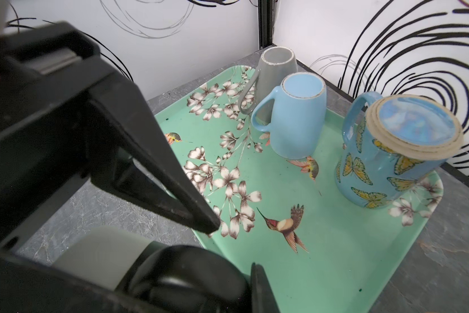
With x increasing to the right across the image, is the x-coordinate of the butterfly mug at (383, 163) greater than that of the grey mug at (275, 73)?
A) no
B) yes
B
If a robot wrongly reported which side of the grey mug at (275, 73) the butterfly mug at (383, 163) is on, what did it report, right or left?
A) right
B) left
B
Rotating the picture 90 degrees counterclockwise, which would sit farther right, the butterfly mug at (383, 163) or the grey mug at (275, 73)?
A) the grey mug
B) the butterfly mug
B
If a curtain were drawn across the photo starting from the left edge, would the tray at (338, 263) be hidden before the centre is?
A) no
B) yes
A
